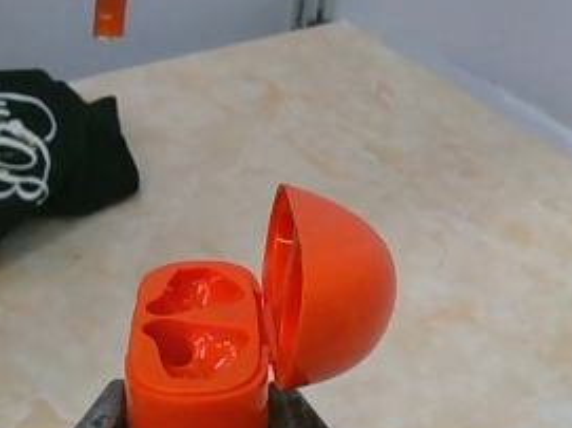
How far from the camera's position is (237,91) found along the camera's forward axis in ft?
2.295

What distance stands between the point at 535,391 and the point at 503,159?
9.61 inches

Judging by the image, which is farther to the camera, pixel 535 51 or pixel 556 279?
pixel 535 51

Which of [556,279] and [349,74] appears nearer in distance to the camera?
[556,279]

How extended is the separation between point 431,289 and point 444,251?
0.140 ft

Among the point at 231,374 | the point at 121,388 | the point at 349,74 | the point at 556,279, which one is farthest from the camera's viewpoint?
the point at 349,74

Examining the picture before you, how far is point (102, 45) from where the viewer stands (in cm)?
75.4

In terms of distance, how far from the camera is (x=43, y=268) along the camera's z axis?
0.491 meters

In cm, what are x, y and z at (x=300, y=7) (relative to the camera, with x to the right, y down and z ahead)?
(1.4, -21.1, 87.6)

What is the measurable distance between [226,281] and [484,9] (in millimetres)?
648

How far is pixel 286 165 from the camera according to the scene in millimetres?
613

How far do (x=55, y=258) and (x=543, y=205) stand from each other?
34.3 centimetres

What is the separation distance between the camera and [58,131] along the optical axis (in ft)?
1.689

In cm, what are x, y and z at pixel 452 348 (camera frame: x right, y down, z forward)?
(9.5, 7.8, 47.4)

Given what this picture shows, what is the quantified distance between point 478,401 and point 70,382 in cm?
21.7

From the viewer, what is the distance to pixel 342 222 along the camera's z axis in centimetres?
12.3

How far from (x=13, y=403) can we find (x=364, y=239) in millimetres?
335

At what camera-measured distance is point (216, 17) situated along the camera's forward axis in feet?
2.708

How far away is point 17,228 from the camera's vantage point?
518mm

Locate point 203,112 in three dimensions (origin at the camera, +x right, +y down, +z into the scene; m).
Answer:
(-0.066, -0.079, 0.664)

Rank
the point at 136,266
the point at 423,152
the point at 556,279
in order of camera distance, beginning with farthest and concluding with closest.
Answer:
the point at 423,152 > the point at 556,279 > the point at 136,266

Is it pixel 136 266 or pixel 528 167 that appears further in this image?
pixel 528 167

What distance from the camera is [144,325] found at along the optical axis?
0.125 meters
